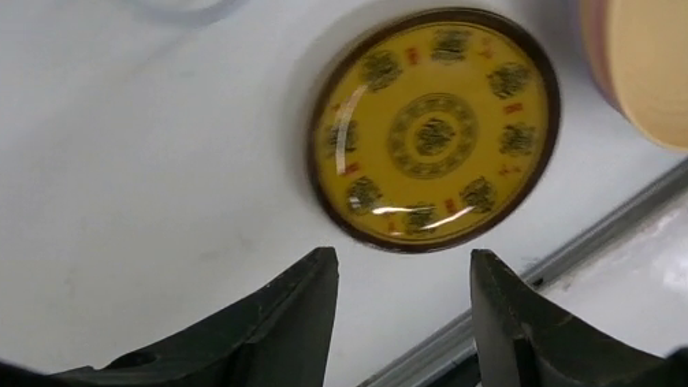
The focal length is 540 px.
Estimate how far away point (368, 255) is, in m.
0.348
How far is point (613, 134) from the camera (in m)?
0.358
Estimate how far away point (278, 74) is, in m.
0.267
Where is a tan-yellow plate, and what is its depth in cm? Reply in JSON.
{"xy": [434, 126], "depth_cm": 30.7}
